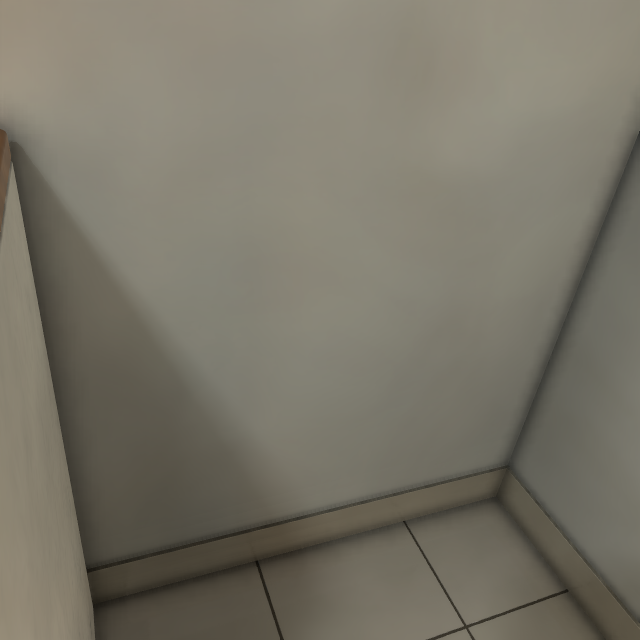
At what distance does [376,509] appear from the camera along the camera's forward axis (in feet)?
3.567

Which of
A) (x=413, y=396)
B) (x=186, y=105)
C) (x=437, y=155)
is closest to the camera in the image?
(x=186, y=105)

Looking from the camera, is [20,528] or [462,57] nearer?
[20,528]

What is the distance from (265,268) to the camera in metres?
0.724

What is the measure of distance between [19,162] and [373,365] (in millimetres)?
541

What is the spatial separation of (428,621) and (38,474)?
760 millimetres

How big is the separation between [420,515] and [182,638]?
1.618 feet

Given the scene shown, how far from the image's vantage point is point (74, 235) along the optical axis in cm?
61.6

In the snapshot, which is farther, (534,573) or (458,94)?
(534,573)

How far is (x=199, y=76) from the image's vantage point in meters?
0.576

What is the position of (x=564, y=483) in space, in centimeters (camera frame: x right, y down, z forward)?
(43.7, 29.2, 104.2)

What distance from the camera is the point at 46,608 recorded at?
414 millimetres

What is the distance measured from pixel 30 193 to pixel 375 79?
15.00 inches

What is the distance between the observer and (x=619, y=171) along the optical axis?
0.854 m

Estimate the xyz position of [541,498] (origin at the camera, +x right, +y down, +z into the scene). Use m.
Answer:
(0.419, 0.338, 1.103)

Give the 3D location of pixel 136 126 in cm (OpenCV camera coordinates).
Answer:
(-18.3, -19.3, 58.0)

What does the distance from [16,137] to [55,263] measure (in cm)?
13.5

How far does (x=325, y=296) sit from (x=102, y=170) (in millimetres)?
321

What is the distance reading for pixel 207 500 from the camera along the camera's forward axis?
0.916 metres

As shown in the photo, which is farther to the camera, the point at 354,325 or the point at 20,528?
the point at 354,325

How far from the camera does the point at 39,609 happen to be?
0.382 m

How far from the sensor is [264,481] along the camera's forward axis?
94.1cm

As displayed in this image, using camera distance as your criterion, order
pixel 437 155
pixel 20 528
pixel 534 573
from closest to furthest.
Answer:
pixel 20 528, pixel 437 155, pixel 534 573
